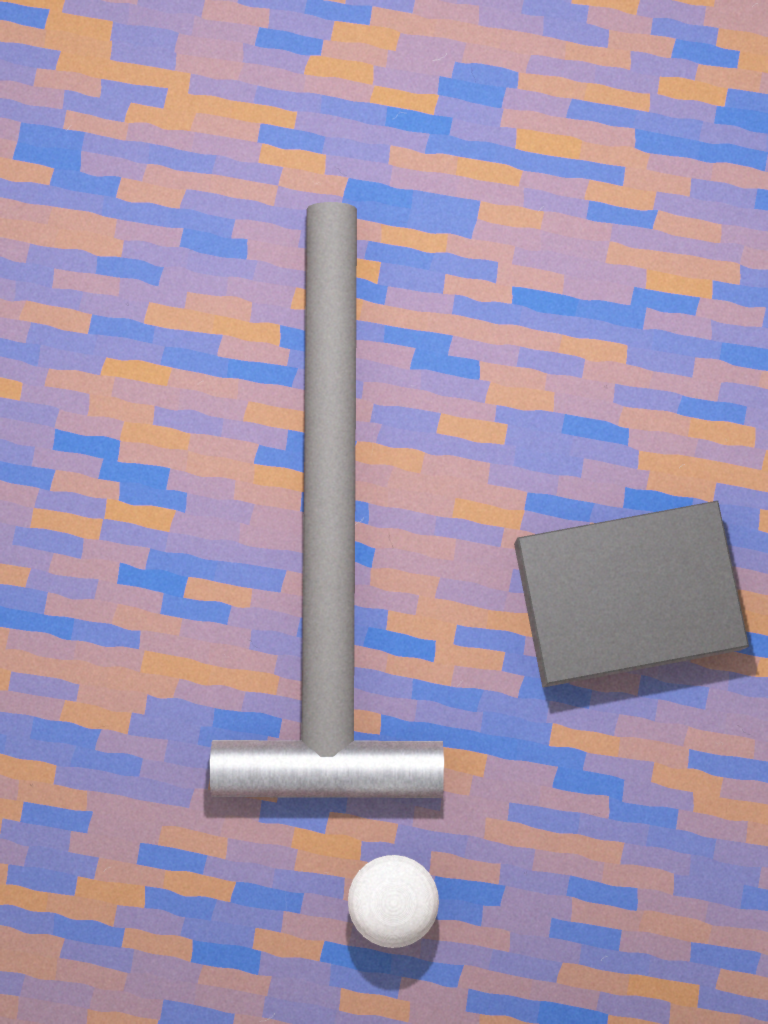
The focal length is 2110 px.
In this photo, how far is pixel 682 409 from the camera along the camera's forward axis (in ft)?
3.426

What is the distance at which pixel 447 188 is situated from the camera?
1.060 m

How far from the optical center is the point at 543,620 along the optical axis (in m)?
1.002

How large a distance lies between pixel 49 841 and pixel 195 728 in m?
0.088

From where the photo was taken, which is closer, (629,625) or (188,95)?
(629,625)

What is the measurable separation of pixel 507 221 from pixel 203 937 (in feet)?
1.255

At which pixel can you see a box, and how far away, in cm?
(630, 593), 100.4 cm

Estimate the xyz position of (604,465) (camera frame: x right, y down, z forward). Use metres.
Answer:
(0.109, -0.023, 1.040)

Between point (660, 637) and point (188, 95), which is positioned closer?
point (660, 637)

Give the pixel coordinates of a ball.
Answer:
(393, 901)

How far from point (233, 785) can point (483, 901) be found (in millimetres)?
133

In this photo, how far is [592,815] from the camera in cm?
101.6

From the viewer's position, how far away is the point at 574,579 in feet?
3.298

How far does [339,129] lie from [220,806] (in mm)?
343

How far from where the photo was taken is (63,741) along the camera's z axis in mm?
1021

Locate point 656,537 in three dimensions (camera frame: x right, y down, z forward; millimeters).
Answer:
(130, 12, 1008)

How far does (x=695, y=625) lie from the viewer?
100.2 centimetres

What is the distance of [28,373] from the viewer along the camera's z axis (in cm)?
104.6
